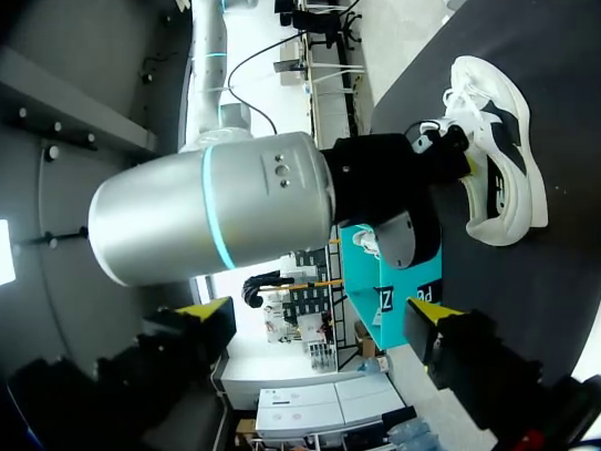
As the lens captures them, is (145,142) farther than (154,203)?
Yes

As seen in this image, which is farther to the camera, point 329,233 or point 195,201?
point 329,233

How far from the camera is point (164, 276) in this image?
15.0cm

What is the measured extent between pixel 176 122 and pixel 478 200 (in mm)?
3637

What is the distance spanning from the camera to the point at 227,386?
2903mm

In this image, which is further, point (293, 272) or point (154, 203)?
point (293, 272)

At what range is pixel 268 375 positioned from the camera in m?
3.025

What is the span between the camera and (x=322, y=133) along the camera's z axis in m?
3.277

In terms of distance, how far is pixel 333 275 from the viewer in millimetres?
3221

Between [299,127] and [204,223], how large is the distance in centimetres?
335.0

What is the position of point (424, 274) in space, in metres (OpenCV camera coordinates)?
(0.269, 0.109, 0.451)

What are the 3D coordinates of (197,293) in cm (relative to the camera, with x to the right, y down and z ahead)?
(-150.0, 97.7, 305.2)

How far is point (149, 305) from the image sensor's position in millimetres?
2842

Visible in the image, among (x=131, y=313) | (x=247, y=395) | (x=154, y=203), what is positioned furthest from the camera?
(x=247, y=395)

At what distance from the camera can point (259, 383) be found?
113.40 inches

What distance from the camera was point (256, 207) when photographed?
138 mm

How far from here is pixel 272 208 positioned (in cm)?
14.0

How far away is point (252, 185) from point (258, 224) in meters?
0.024

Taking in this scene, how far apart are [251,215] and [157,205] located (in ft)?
0.208

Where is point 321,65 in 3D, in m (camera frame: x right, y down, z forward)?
(0.241, -2.080, 2.526)

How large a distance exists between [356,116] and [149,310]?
13.912ft

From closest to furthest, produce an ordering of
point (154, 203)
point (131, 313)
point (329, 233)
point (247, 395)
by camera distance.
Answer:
point (154, 203), point (329, 233), point (131, 313), point (247, 395)

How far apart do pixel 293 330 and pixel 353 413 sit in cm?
167.7
